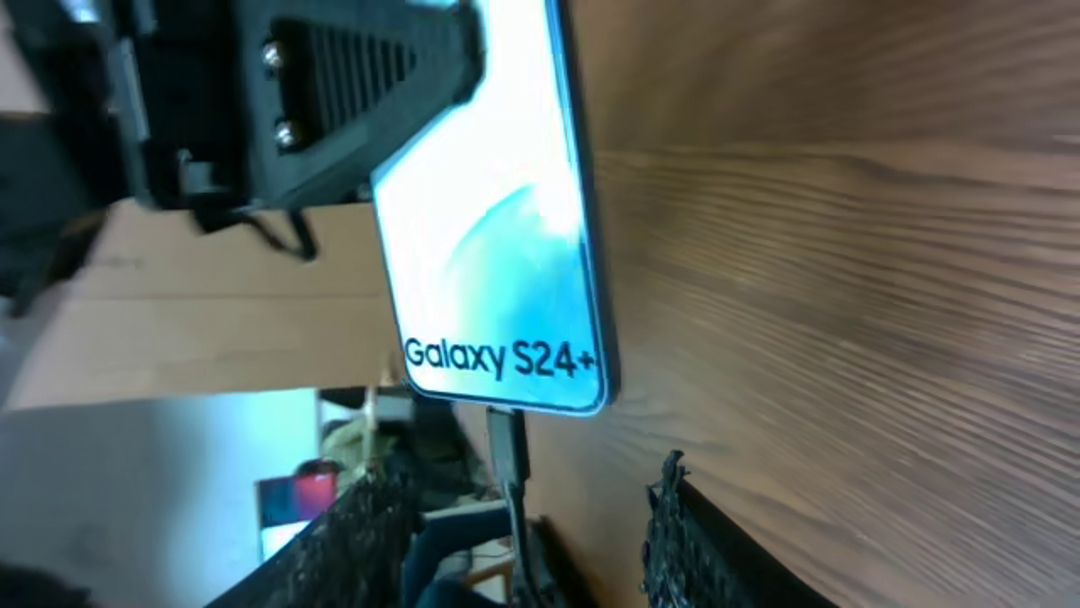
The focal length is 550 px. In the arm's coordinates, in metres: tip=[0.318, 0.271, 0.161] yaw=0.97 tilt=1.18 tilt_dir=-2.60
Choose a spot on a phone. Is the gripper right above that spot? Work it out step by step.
Phone: at (485, 196)
Where the gripper would land: (1065, 410)
Gap right in the picture ≈ -0.040 m
Gap up in the picture ≈ 0.059 m
Picture right, in the arm's axes = (cos(yaw), sin(yaw)) = (cos(0.97), sin(0.97)) = (0.565, 0.825)
Picture up, in the arm's axes = (-sin(yaw), cos(yaw)) = (-0.825, 0.565)
Move = gap right · picture right + gap up · picture up = -0.040 · (0.565, 0.825) + 0.059 · (-0.825, 0.565) = (-0.071, 0.000) m
Goal = tip + move = (0.318, 0.271) + (-0.071, 0.000) = (0.247, 0.271) m
Distance to move = √((-0.071)² + 0.000²) = 0.071 m
Lined up (within 0.02 m)? 0.071 ≥ 0.02, so no
